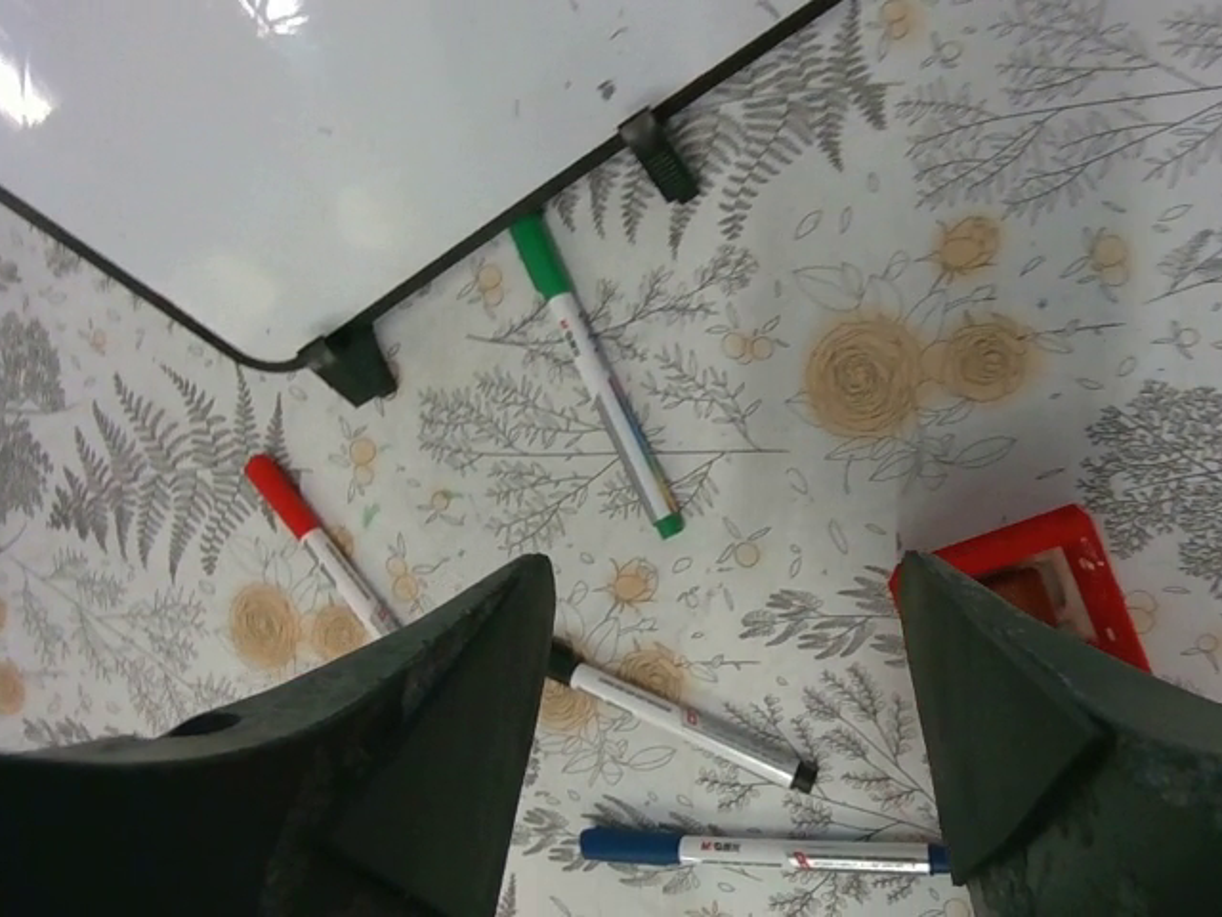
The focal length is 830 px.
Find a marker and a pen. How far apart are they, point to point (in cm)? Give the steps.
Marker: at (527, 230), depth ≈ 31.1 cm
Pen: at (611, 845), depth ≈ 32.0 cm
Offset across the image ≈ 23.9 cm
Depth offset = 32.0 − 31.1 = 0.9 cm
Total distance = √(offset across the image² + depth offset²) = √(23.9² + 0.9²) = 23.9 cm
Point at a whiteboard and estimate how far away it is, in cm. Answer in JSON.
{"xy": [268, 144], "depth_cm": 26.7}
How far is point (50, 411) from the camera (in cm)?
39.9
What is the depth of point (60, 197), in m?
0.27
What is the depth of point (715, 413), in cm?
30.6
